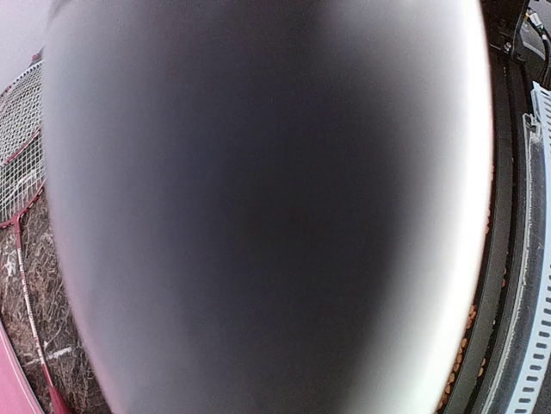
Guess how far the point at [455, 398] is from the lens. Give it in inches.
Around 7.0 inches.
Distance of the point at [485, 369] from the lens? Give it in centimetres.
18.0 centimetres.
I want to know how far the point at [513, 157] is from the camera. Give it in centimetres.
About 23.0 centimetres from the camera.
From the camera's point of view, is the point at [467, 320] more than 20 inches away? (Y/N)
N.
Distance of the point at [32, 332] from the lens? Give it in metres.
0.233 metres, roughly.
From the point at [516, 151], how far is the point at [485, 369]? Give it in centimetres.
Somewhere around 21.9 centimetres.
